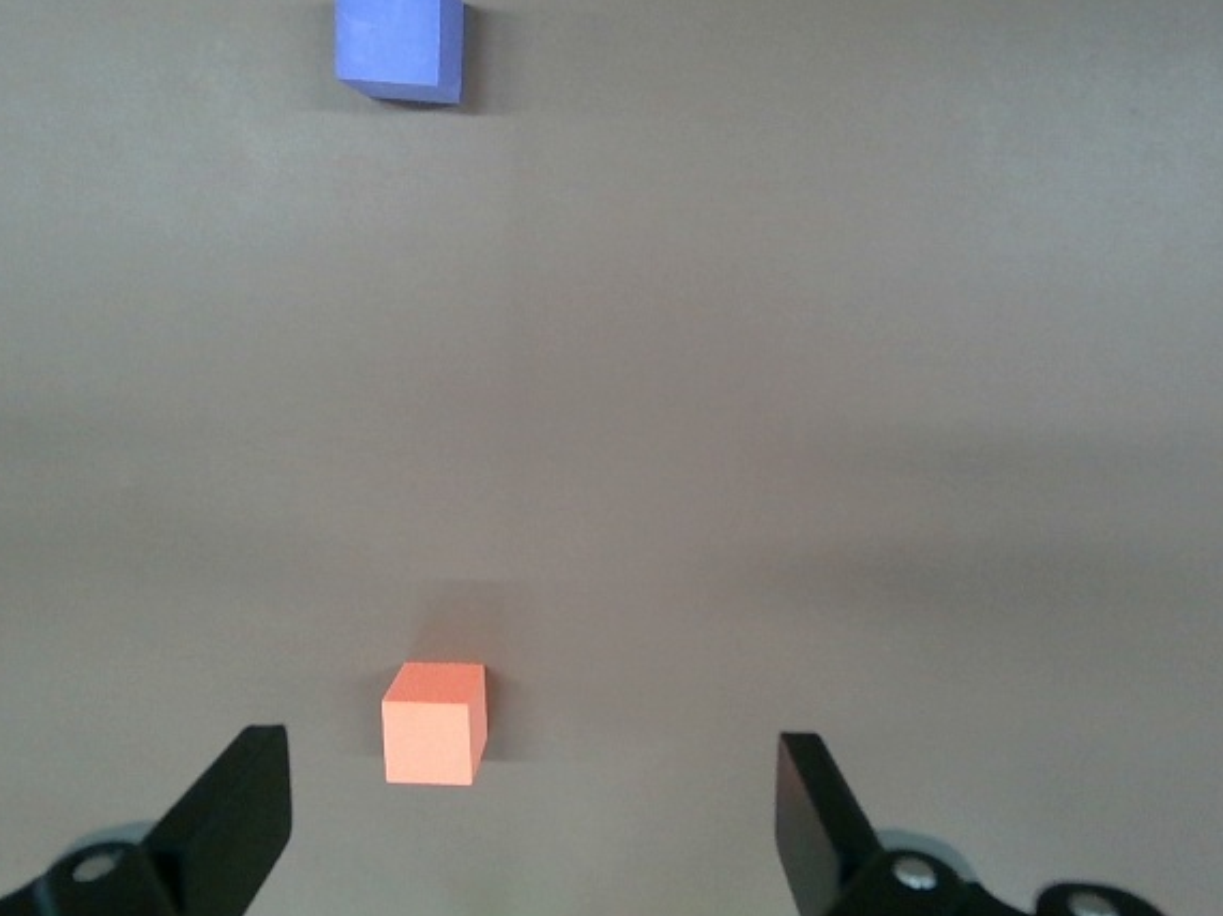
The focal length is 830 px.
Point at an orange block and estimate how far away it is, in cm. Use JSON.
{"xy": [434, 700], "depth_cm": 56.8}
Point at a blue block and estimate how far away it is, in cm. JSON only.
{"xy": [402, 13], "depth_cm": 45.7}
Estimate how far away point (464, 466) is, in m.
0.58
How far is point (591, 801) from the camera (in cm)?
63.7
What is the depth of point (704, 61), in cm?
51.4
